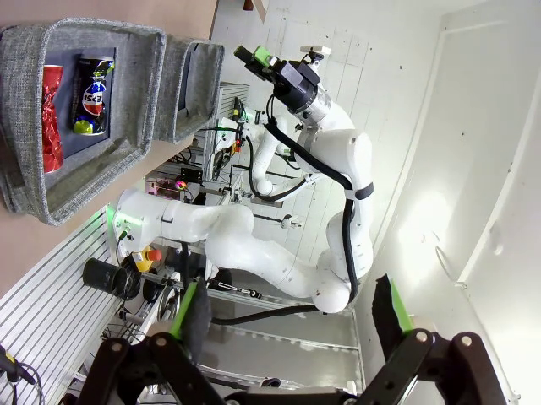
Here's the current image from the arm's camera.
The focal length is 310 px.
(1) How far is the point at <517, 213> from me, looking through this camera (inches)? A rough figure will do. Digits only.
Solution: 61
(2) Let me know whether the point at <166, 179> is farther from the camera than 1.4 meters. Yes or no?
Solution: yes
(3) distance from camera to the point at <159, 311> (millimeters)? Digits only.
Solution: 1064
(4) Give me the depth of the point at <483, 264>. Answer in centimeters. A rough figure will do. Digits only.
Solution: 183
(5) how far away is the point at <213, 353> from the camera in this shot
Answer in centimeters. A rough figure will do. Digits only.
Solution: 295
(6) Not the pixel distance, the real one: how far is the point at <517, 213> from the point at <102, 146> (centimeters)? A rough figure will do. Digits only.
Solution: 217
